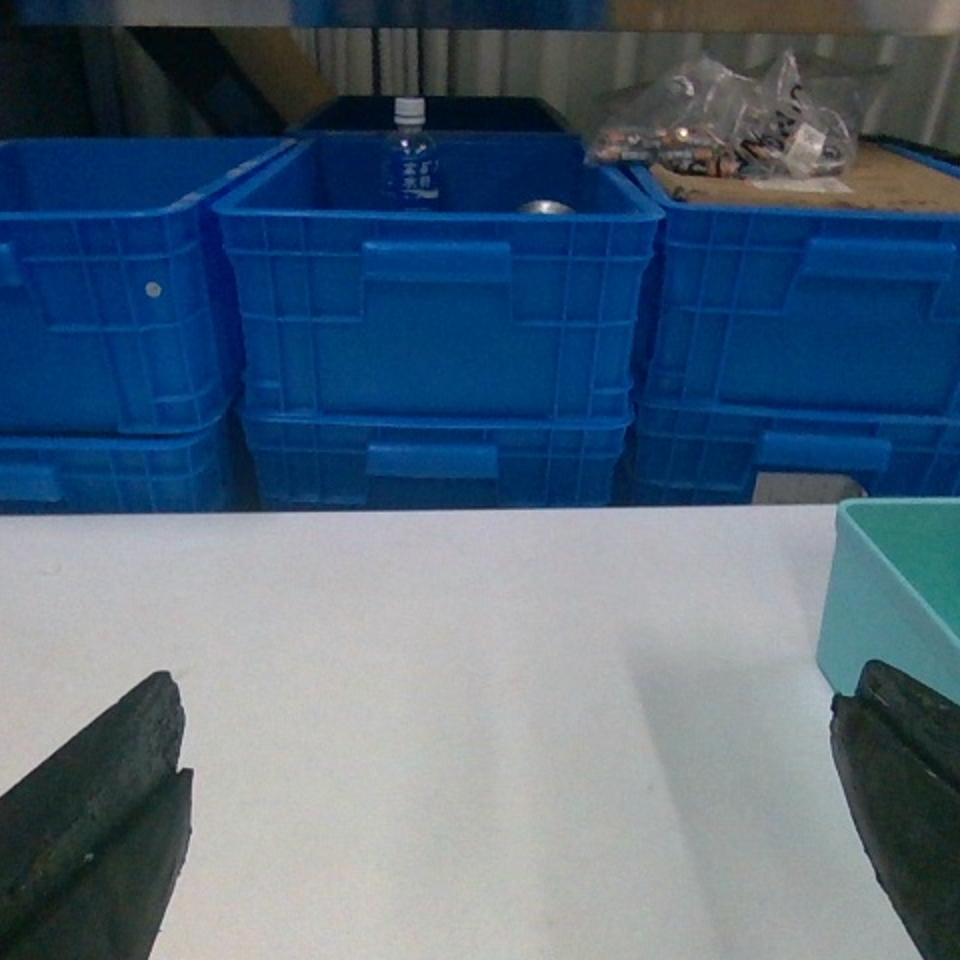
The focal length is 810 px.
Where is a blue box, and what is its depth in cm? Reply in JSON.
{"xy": [477, 309], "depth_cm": 58.8}
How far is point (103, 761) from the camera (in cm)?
8.2
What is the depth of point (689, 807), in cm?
38.1
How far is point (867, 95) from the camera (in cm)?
87.4
